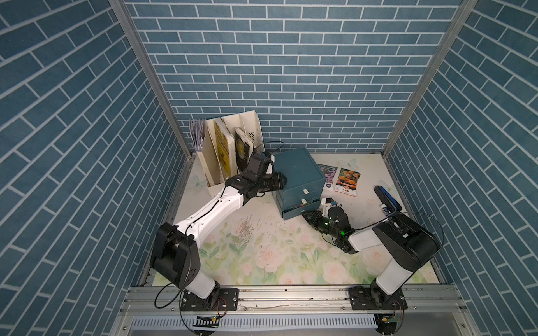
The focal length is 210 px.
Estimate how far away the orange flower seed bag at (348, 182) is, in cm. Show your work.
Actual span ≈ 11.4 cm
Opposite edges: (337, 178), (358, 185)
Apparent span = √((358 − 337)² + (185 − 178)²) = 22 px
Distance = focal length × actual span ÷ apparent span = 210 × 11.4 ÷ 22 = 108.8 cm
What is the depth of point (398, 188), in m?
1.150
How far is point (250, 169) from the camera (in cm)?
63.8
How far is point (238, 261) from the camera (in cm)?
84.3
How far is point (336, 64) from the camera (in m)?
0.877
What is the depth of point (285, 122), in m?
1.115
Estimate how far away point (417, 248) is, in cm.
47.9
